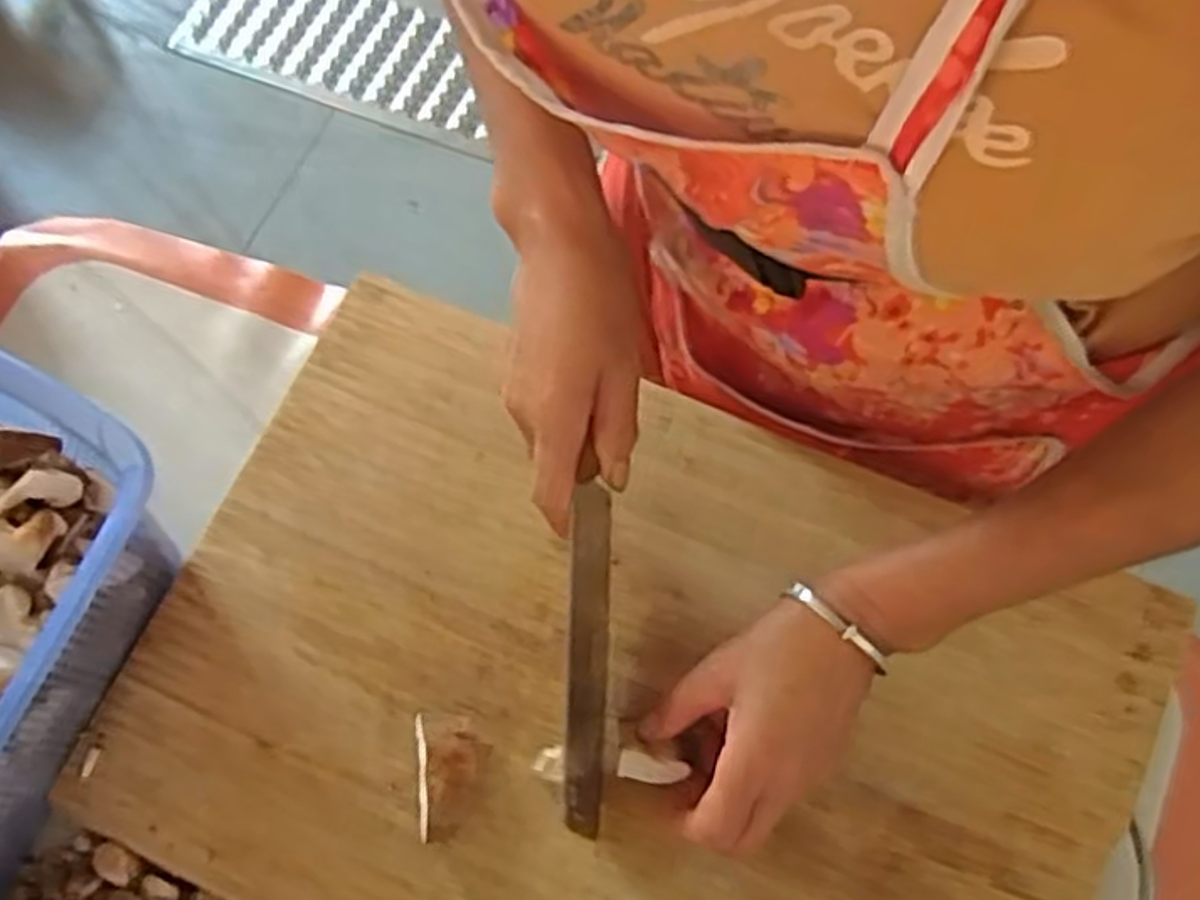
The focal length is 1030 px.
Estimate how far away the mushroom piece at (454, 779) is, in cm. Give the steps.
Endpoints: (441, 716), (444, 842)
Real size: about 6.1 cm
Size in pixels = sqrt((444 - 441)^2 + (842 - 716)^2) = 126 px
Depth = focal length * real size / size in pixels = 1030 * 6.1 / 126 = 49.9 cm
